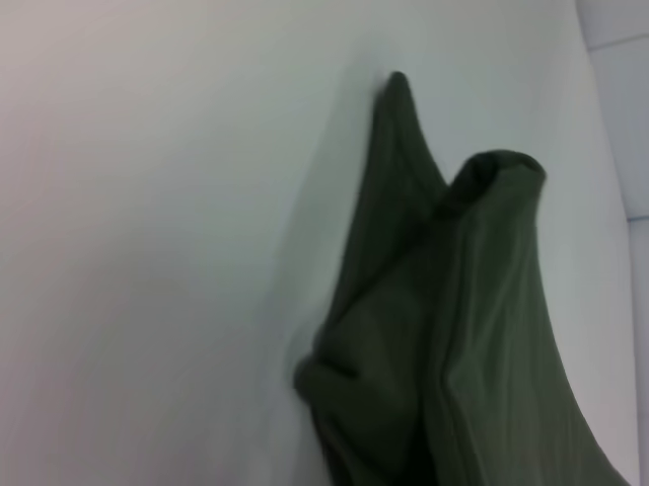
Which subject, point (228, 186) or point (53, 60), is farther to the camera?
point (228, 186)

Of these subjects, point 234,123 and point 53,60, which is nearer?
point 53,60

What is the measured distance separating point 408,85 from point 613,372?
1.980ft

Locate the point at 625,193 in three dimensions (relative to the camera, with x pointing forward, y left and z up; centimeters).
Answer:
(105.6, -52.0, 9.0)

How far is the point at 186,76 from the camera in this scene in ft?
0.51

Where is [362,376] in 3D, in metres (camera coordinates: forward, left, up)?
(0.191, -0.014, -0.040)

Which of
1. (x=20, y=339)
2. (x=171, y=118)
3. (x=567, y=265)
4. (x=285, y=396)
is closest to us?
(x=20, y=339)

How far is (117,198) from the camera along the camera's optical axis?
13.1 cm

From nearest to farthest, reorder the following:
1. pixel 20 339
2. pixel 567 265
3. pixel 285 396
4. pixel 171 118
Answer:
pixel 20 339 → pixel 171 118 → pixel 285 396 → pixel 567 265

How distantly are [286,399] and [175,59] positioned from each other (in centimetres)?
9.5

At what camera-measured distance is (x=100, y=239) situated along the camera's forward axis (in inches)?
4.96

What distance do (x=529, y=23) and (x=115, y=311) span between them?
0.52 meters

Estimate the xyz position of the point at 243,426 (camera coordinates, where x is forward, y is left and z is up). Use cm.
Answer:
(15.7, 1.9, -4.6)

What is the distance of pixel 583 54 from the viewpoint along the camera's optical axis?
841 mm

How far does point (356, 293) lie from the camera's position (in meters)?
0.21

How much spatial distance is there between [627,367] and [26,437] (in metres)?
0.90

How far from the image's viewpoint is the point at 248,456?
0.16m

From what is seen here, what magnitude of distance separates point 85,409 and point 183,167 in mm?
60

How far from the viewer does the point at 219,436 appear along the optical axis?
0.489 ft

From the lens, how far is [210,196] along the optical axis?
0.16 m

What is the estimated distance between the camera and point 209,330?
15.0 centimetres

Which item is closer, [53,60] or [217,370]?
[53,60]

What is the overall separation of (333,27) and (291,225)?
84 mm
